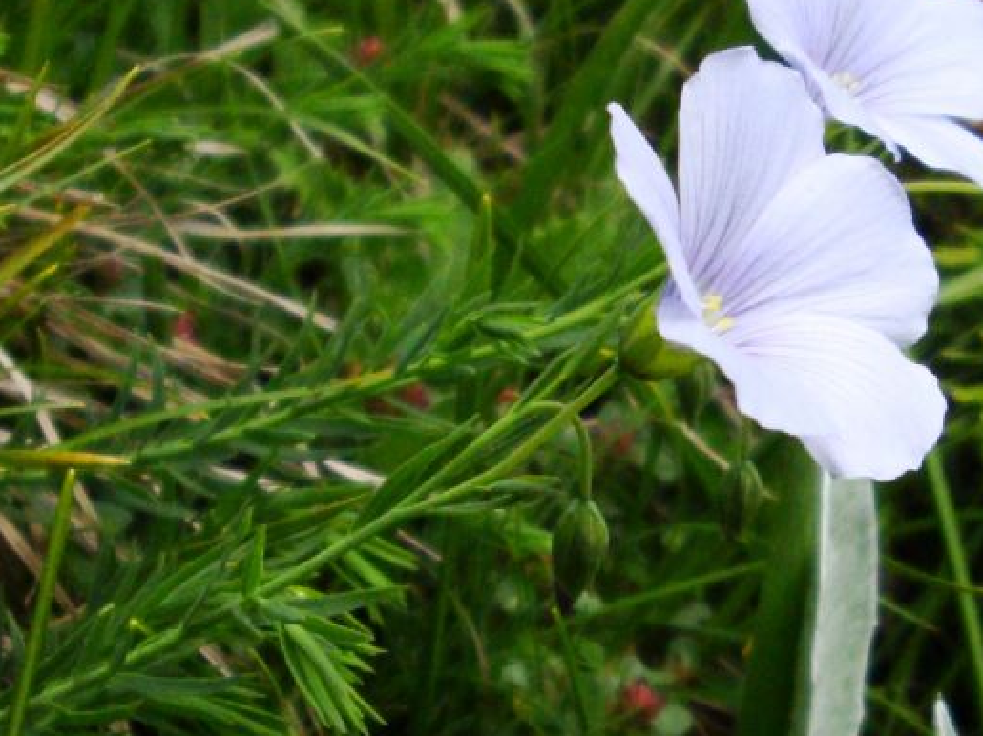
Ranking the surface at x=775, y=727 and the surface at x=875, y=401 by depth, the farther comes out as the surface at x=775, y=727.
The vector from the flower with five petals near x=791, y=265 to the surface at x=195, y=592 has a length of 5.0 cm.
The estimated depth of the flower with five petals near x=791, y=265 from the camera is 21.1 cm.
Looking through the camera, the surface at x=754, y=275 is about 21.2 cm away.
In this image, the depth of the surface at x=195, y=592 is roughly 21.9 cm.
